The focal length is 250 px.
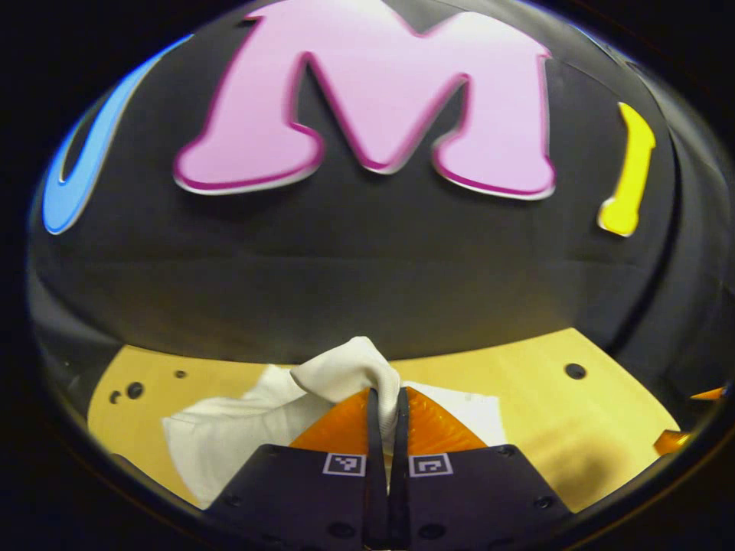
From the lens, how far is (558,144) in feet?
0.463

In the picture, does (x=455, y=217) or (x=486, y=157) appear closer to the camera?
(x=486, y=157)

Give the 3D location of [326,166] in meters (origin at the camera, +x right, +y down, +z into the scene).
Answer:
(-0.030, -0.085, 0.153)

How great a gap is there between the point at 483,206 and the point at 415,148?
82mm

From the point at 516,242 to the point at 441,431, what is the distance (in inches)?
8.22

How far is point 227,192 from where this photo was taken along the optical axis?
14.7 cm

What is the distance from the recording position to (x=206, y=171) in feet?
0.429

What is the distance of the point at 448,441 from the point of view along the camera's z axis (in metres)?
0.072

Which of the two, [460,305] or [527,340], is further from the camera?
[527,340]

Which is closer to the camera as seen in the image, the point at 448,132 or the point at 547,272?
the point at 448,132

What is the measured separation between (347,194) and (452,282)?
5.86 inches

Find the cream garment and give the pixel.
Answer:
(230, 428)

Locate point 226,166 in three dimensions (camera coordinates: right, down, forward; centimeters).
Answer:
(-10.0, -8.5, 13.3)

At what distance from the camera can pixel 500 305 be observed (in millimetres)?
279

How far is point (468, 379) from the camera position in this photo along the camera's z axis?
335 mm

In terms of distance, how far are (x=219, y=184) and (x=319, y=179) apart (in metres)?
0.075

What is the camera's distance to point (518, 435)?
224 millimetres

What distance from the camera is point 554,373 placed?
0.311 m
